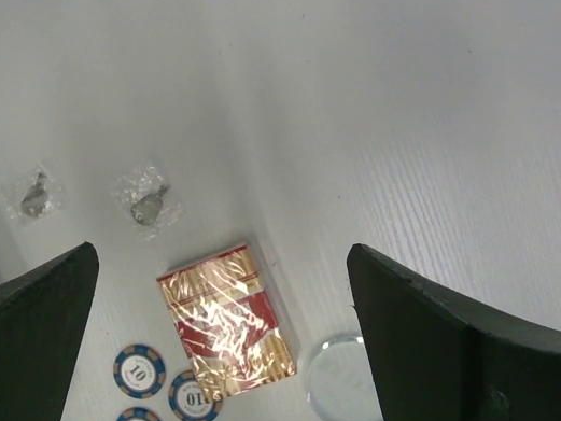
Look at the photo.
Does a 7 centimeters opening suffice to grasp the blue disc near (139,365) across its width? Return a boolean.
true
